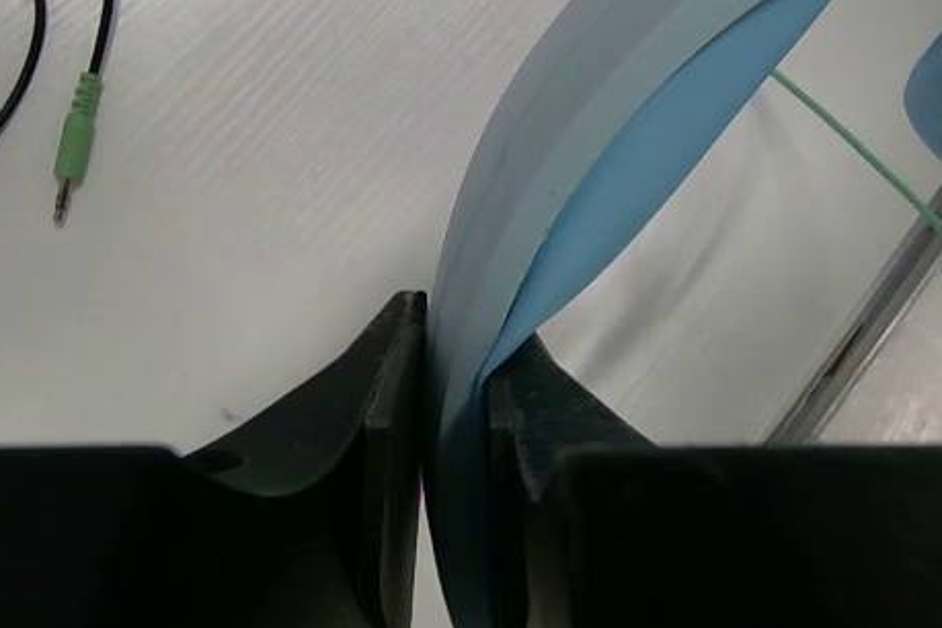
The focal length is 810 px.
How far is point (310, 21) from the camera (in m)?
0.279
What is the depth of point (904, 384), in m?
0.389
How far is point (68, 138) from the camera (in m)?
0.250
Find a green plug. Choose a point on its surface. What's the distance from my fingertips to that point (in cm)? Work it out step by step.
Where the fingertips would meet: pixel (456, 310), depth ≈ 14.9 cm
Green plug: pixel (79, 128), depth ≈ 25.0 cm
Forward = object depth − fingertip depth = 25.0 − 14.9 = 10.1 cm
Right of the fingertips ≈ -12.3 cm
Down from the fingertips ≈ -4.6 cm
Total distance = √(forward² + right² + down²) = √(10.1² + (-12.3)² + (-4.6)²) = 16.6 cm
